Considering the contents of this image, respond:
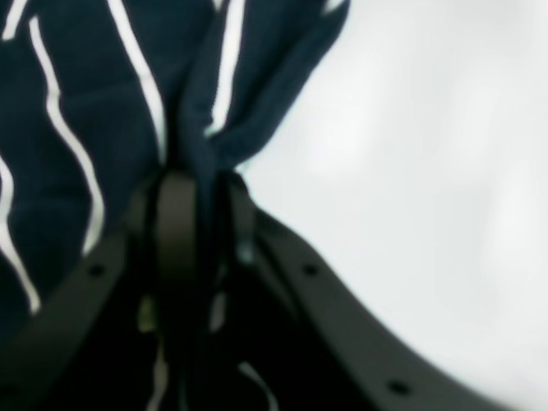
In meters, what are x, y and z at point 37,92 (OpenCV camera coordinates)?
(-0.065, -0.031, 0.118)

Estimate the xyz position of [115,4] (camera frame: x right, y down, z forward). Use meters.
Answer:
(-0.042, -0.053, 0.116)

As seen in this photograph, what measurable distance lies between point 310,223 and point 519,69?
0.186 feet

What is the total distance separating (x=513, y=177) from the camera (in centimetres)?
10.7

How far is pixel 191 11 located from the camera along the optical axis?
116mm

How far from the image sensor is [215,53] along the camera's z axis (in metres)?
0.11

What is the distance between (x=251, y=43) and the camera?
0.360 ft

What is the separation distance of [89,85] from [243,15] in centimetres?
4.4

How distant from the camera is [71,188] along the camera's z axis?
114 millimetres

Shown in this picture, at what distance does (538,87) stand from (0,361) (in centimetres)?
11.8

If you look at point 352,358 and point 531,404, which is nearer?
point 352,358

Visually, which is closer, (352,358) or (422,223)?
(352,358)

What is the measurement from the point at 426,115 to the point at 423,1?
0.03 metres

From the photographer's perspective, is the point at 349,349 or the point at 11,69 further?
the point at 11,69

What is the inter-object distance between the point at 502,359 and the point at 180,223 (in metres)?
0.07

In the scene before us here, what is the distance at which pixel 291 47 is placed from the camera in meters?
0.11

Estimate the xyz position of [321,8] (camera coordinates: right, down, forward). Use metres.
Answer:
(0.011, -0.046, 0.112)

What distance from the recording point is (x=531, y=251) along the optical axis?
0.10 metres

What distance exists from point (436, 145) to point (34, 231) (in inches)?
4.04

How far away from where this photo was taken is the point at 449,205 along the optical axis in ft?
0.35

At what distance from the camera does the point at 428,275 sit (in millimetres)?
105
